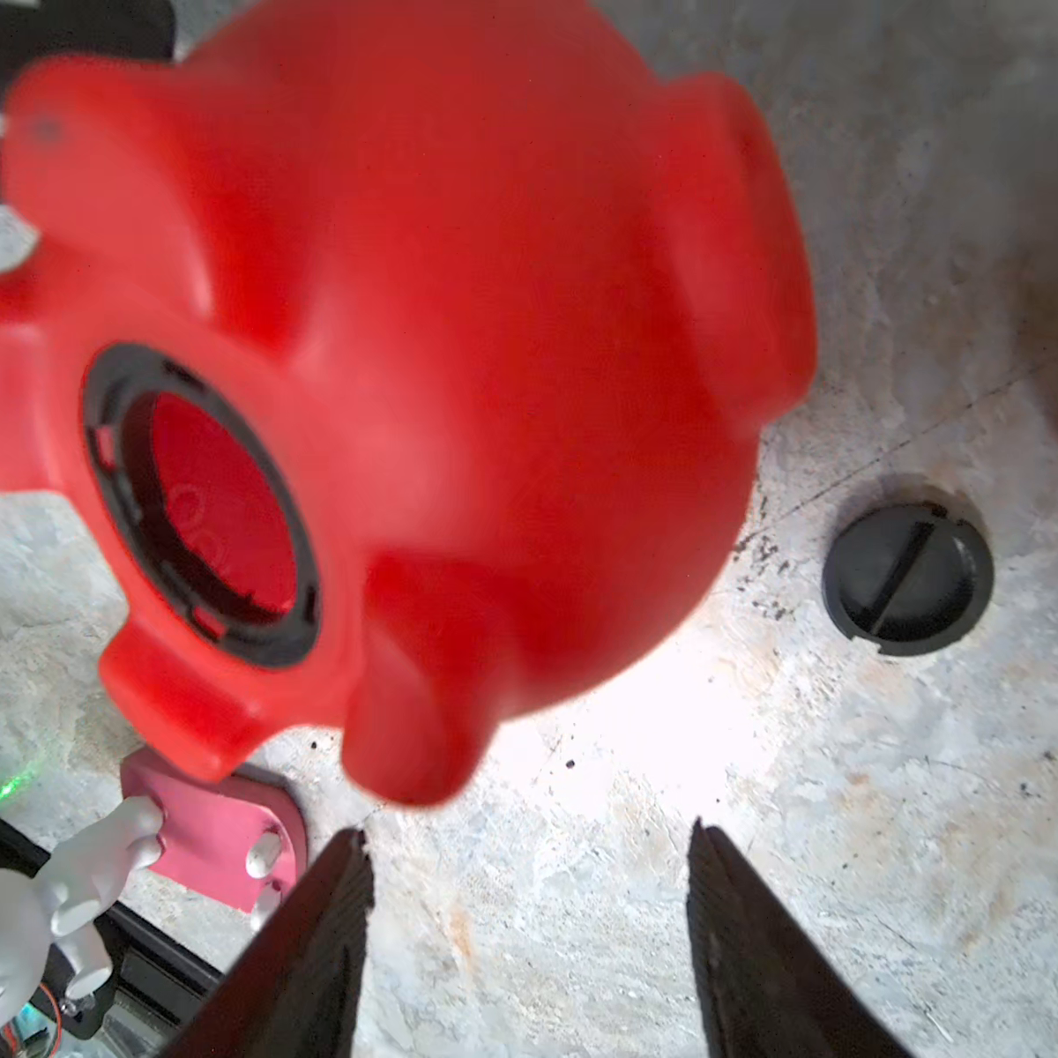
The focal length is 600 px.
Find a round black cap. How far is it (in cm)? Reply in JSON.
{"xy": [907, 583], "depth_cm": 14.2}
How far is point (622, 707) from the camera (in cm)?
17.3
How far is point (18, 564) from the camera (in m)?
0.219
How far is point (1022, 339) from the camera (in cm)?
12.8
